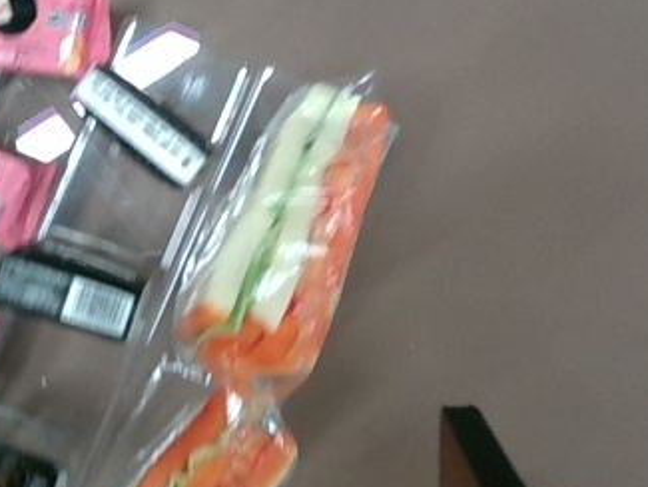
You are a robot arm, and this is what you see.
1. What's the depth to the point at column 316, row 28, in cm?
around 52.0 centimeters
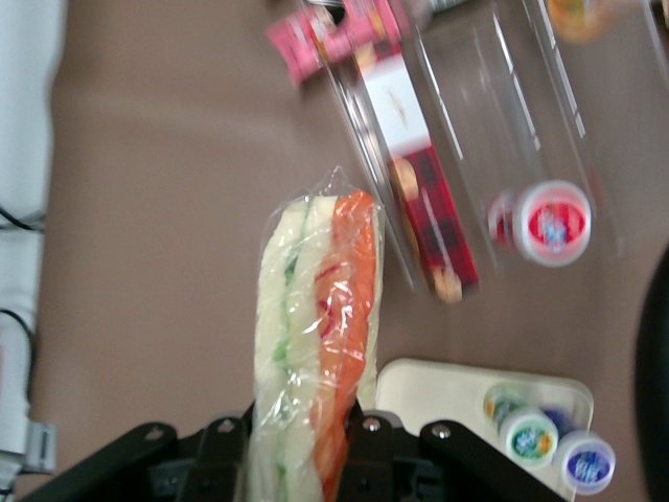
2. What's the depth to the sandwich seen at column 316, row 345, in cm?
around 13.6 centimeters
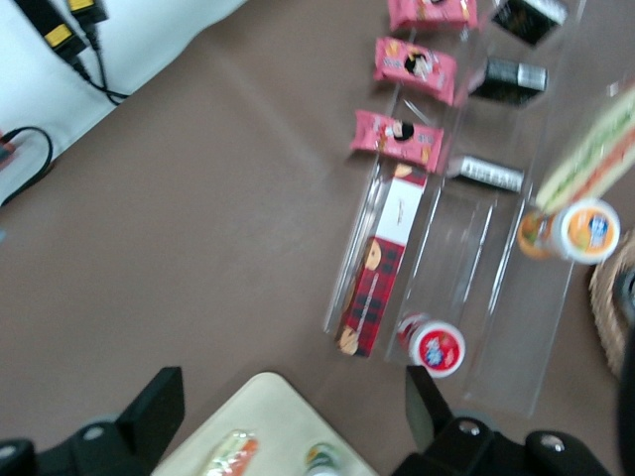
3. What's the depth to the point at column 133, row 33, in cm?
around 56.0 centimeters
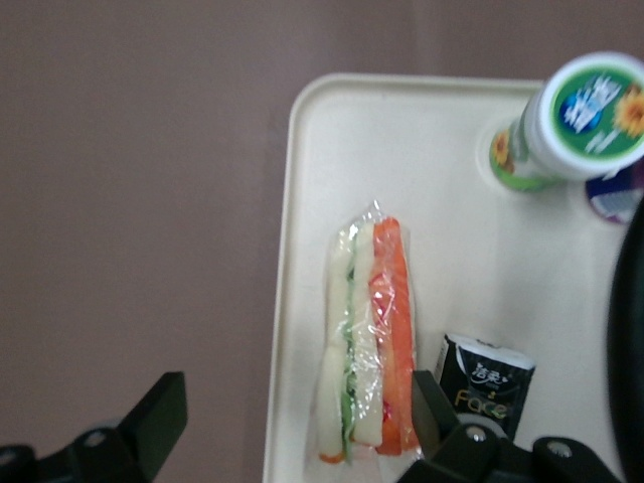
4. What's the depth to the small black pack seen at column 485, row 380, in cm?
around 23.1 centimeters
